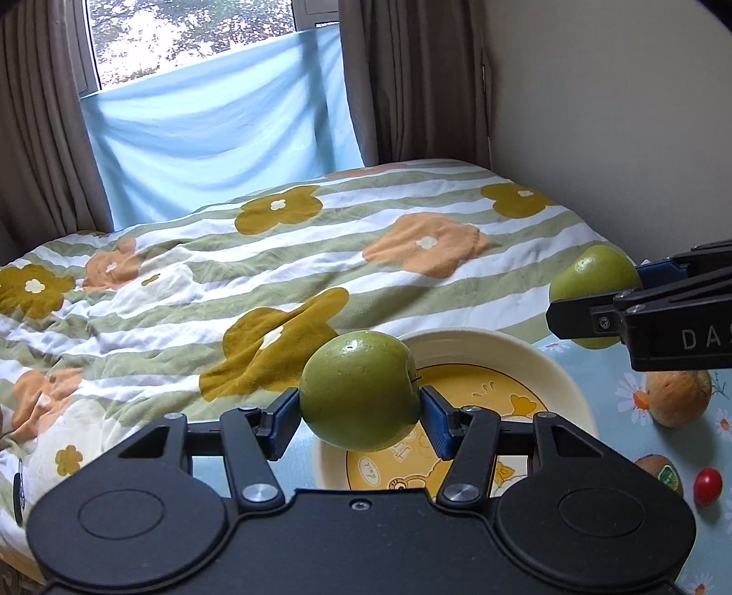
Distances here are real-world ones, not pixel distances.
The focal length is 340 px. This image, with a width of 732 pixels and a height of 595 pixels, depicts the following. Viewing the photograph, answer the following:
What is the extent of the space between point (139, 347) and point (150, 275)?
27.4cm

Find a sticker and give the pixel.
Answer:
(661, 472)

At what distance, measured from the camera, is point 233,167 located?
1.24 m

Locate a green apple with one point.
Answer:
[360, 389]

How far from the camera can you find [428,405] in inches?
4.85

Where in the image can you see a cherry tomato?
[708,485]

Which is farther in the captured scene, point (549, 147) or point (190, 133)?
point (190, 133)

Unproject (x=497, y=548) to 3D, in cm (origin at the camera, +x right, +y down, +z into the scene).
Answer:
(2.4, 4.0, 4.6)

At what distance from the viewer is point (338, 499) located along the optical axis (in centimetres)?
6.1

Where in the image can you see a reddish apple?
[680, 397]

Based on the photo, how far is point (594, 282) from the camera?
130 mm

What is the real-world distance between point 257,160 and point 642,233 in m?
1.40

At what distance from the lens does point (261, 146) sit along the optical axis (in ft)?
4.02

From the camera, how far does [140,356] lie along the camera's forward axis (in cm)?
60.3

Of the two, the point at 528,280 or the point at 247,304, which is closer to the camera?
the point at 528,280

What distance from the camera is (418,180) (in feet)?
3.33

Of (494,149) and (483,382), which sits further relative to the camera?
(494,149)

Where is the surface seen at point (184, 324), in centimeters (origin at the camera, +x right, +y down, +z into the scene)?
(-37.5, 1.4, 65.7)

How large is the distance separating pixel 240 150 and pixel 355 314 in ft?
3.40

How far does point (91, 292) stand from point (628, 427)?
1.19 m

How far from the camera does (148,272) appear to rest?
81.3 cm

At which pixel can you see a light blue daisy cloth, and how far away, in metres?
[641,394], 0.231 metres
